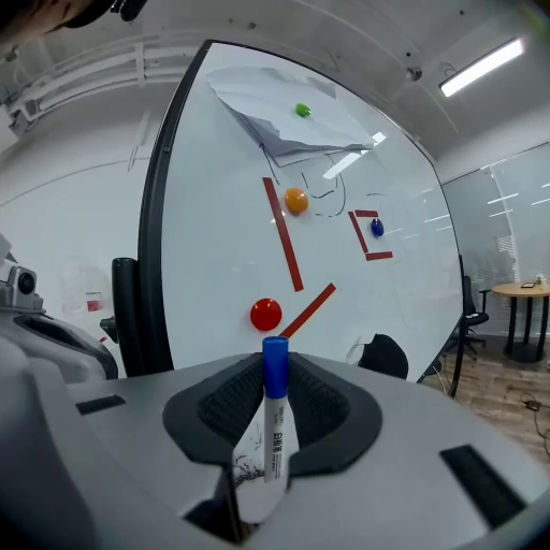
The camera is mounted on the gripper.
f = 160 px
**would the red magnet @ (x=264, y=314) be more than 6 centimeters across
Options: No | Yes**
No

